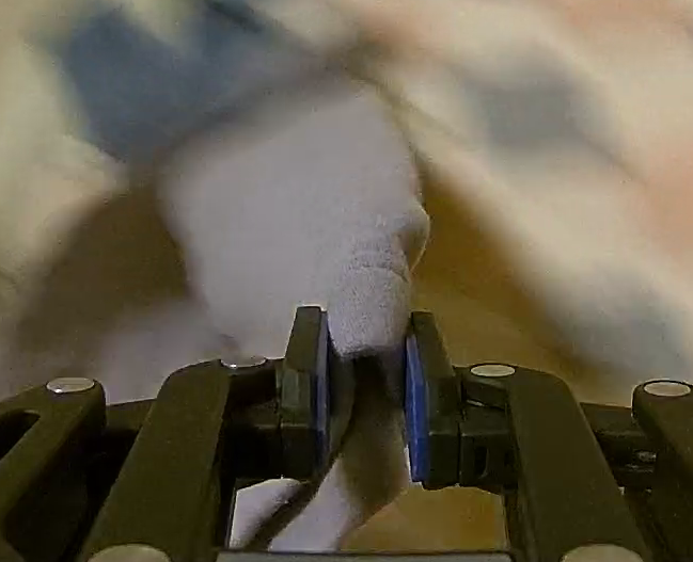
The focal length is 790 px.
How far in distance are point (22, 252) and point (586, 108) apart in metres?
0.930

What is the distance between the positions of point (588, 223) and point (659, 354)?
0.449ft

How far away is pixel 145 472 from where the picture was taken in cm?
7.7

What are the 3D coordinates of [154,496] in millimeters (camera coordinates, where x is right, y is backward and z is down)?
(-18, -72, 21)

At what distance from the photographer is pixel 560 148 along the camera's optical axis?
2.124 ft

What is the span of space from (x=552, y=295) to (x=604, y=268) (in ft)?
0.148

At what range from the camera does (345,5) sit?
36.27 inches

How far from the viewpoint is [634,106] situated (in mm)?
609

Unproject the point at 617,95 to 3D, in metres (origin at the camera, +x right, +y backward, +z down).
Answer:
(0.227, -0.628, -0.151)

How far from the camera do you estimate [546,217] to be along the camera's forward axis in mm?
624

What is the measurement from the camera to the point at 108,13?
4.026 feet

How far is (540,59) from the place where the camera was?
0.710 metres

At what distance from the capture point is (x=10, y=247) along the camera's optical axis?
4.130ft

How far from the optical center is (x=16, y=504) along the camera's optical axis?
6.9 cm

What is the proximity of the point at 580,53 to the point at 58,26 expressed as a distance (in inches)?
36.51

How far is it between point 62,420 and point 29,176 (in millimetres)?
1268

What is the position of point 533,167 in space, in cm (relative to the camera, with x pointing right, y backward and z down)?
(15.8, -65.7, -9.4)
